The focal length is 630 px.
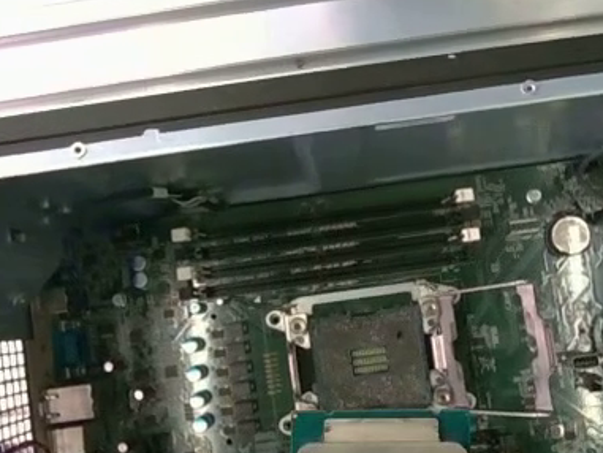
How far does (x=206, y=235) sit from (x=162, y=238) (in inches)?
1.00

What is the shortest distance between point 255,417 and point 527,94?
0.218 m

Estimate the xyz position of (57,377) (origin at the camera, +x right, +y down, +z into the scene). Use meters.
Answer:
(-0.124, 0.077, 0.326)

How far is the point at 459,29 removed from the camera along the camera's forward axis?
36.8cm

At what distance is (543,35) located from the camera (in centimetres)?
36.1

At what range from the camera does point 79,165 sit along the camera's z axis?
0.647ft

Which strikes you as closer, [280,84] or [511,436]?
[280,84]

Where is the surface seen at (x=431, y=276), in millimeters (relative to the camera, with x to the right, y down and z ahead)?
(69, 26, 328)

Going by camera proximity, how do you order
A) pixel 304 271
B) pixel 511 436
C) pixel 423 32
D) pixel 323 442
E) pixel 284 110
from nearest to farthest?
pixel 323 442 → pixel 284 110 → pixel 511 436 → pixel 304 271 → pixel 423 32

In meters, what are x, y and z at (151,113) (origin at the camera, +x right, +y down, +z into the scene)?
(-0.045, -0.034, 0.195)

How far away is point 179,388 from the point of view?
1.092 feet

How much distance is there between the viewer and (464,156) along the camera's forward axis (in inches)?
11.66

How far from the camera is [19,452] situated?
0.944 feet

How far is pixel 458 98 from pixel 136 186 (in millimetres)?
156

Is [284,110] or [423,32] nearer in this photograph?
[284,110]

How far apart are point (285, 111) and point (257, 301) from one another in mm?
162

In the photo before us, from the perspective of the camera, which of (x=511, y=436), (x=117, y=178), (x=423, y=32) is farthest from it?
(x=423, y=32)

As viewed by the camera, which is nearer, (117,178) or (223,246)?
(117,178)

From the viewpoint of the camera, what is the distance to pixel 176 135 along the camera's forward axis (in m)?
0.194

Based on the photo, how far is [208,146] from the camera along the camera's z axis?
0.635ft

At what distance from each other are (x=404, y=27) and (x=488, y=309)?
172 millimetres

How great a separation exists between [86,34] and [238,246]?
16.5cm

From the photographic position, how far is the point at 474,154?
0.966 ft
